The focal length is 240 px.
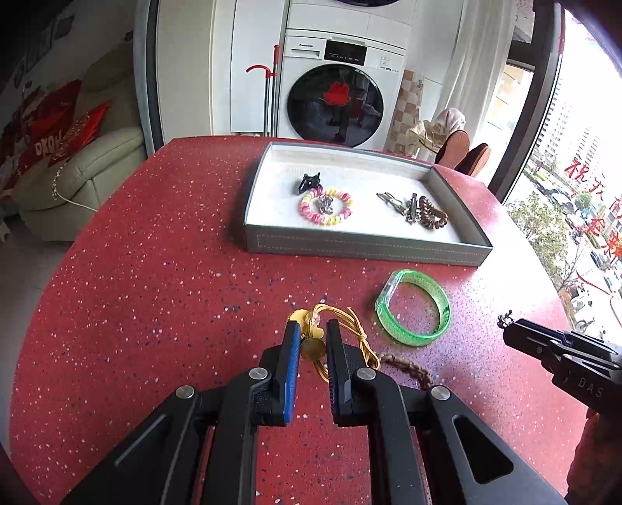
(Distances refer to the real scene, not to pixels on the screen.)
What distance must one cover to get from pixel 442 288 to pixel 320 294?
0.134m

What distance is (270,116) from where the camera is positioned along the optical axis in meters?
0.907

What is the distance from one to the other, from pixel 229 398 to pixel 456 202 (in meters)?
0.375

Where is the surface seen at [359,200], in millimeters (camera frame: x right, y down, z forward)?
(61, -87, 309)

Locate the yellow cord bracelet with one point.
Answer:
(350, 323)

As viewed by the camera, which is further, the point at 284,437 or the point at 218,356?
the point at 218,356

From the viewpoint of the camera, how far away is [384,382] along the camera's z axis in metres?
0.073

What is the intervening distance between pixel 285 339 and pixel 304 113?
124.9 centimetres

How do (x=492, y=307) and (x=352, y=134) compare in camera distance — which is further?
(x=352, y=134)

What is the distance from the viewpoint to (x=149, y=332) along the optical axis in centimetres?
16.2

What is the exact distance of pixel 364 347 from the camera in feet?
0.471

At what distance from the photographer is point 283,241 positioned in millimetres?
219

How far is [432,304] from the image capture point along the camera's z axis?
21.6cm

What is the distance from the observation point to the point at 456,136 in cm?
71.4

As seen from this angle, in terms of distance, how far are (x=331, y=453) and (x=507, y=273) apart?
324 mm

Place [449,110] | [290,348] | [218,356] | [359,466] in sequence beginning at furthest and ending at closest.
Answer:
[449,110], [218,356], [359,466], [290,348]

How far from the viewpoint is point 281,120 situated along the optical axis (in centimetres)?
108.7

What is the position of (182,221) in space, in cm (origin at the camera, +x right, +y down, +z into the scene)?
(-15.6, -5.2, 25.2)
